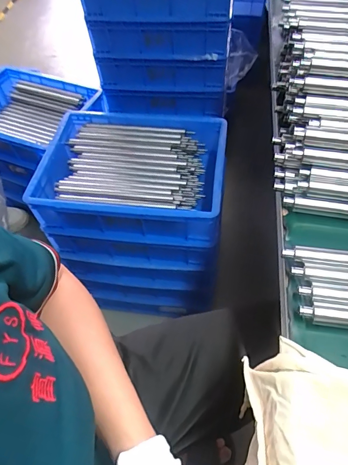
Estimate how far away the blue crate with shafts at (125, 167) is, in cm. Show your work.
Edge pixels: (31, 177), (223, 185)
Physical size ≈ 44.6 cm
Apparent size = √((223 − 31)² + (185 − 177)²) = 192 px
Focal length ≈ 360 px
Distance = focal length × physical size / apparent size = 360 × 44.6 / 192 = 83.6 cm
